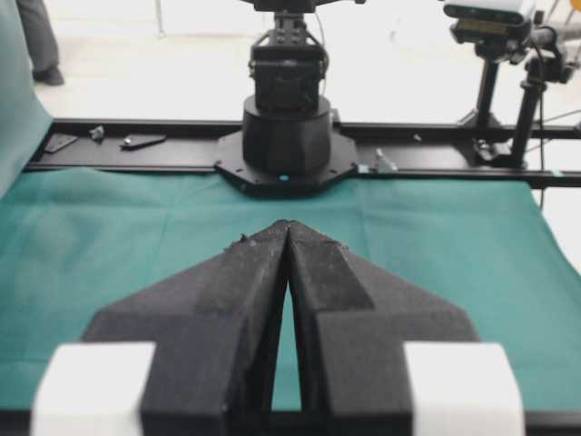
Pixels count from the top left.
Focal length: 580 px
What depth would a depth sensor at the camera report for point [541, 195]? 0.734 m
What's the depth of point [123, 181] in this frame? 0.670 m
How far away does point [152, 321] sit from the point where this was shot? 0.060 m
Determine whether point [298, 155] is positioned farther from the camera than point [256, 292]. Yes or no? yes
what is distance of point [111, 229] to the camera 0.593 m
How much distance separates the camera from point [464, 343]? 0.058 m
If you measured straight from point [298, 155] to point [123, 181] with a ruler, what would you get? 0.204 m
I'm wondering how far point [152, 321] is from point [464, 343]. 0.032 m
